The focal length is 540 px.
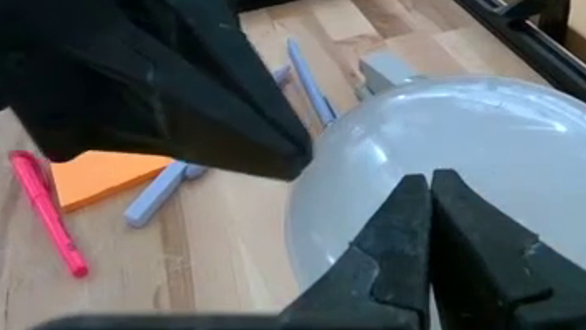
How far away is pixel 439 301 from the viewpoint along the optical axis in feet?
0.306

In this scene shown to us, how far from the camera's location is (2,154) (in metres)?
0.432

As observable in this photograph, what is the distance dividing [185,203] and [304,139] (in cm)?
25.1

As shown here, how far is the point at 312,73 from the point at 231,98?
0.330 meters

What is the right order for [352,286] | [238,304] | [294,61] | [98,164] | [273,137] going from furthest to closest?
1. [294,61]
2. [98,164]
3. [238,304]
4. [273,137]
5. [352,286]

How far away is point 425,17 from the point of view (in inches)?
19.75

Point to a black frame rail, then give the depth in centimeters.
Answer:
[543, 2], 44.1 centimeters

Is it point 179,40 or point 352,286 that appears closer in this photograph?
point 352,286

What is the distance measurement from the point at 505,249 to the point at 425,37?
435mm

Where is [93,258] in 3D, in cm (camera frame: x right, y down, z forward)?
(-11.7, 5.4, 34.8)

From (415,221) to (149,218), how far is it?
0.993 ft

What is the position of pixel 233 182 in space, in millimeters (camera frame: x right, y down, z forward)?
(-39, 11, 378)

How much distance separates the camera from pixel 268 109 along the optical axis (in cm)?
13.1

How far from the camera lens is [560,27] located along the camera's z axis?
0.461 metres

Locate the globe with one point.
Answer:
(527,192)

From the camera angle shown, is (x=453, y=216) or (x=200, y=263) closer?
(x=453, y=216)

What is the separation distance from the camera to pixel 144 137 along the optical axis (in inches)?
6.12

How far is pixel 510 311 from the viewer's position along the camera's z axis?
0.058 metres

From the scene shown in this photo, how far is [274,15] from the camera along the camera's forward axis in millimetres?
534
